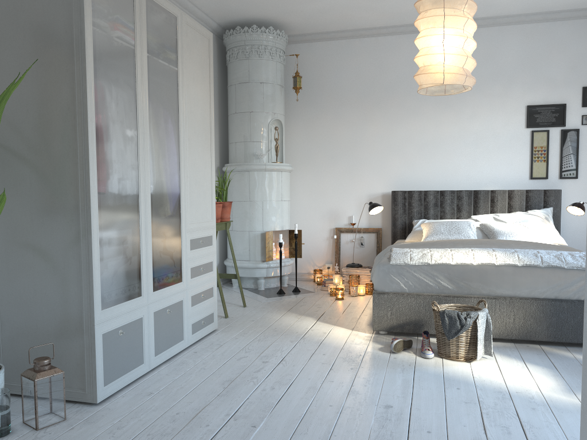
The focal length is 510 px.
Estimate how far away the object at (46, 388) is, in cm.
226.9
